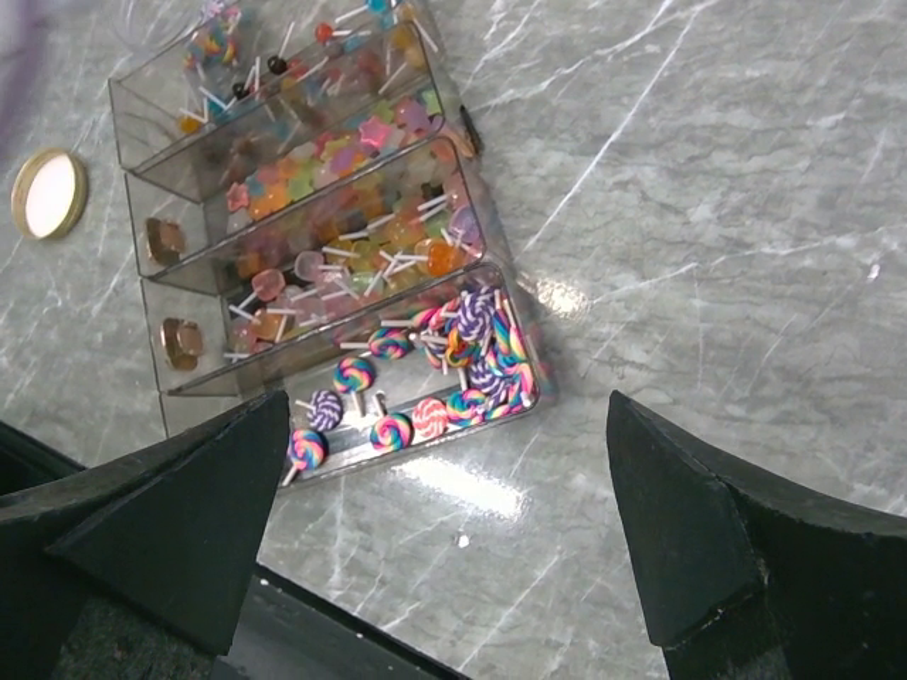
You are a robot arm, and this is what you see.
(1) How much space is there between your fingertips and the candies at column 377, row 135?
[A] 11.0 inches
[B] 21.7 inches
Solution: [A]
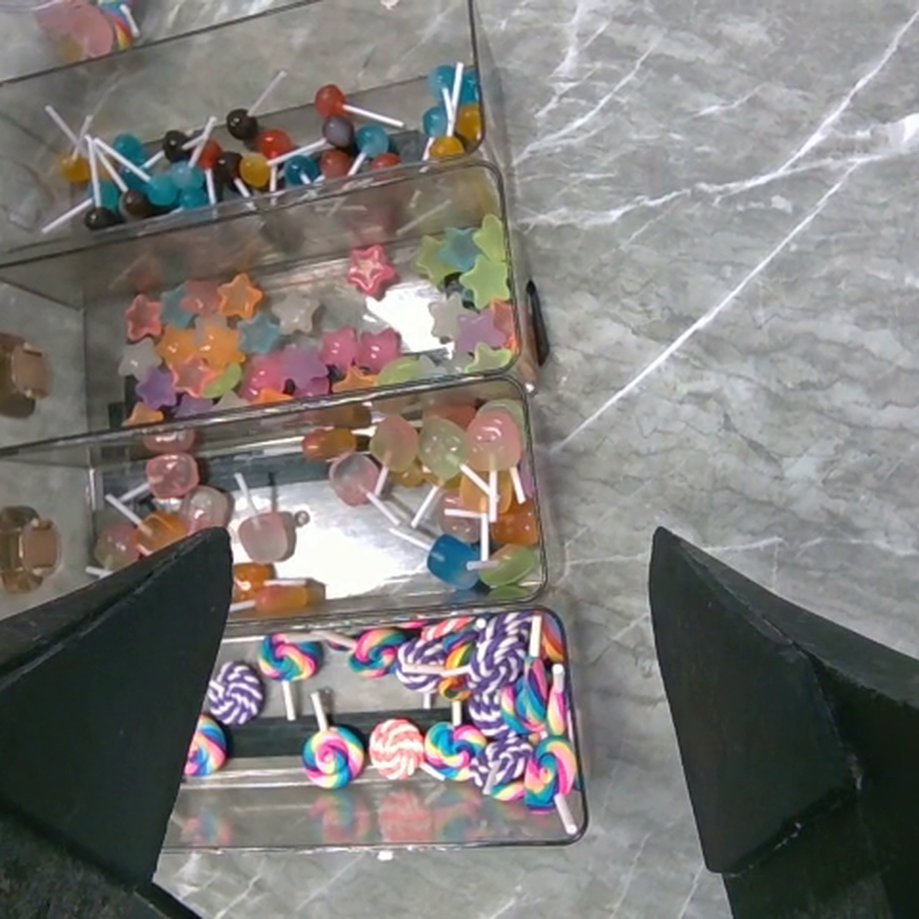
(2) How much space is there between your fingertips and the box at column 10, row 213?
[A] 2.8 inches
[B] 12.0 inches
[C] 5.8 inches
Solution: [B]
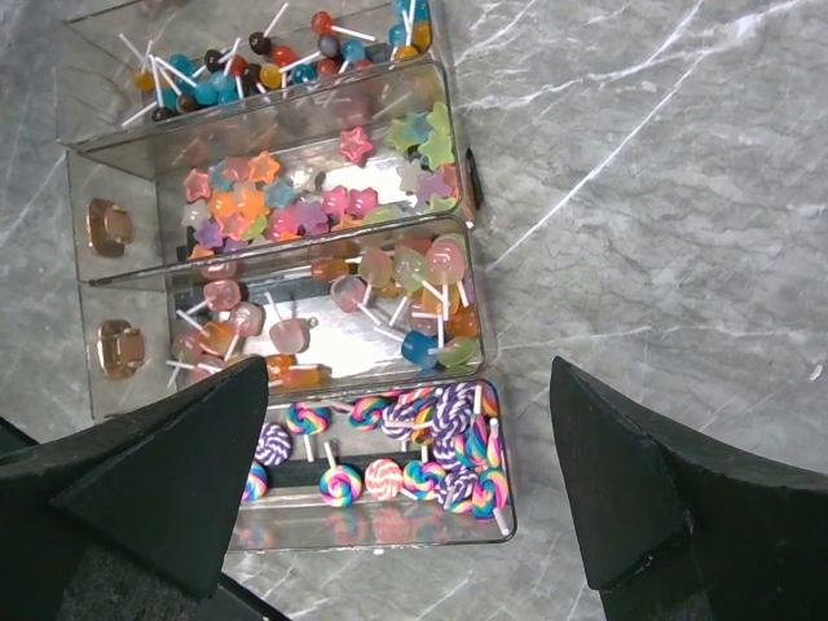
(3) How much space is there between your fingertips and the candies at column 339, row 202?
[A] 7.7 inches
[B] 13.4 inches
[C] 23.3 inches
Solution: [A]
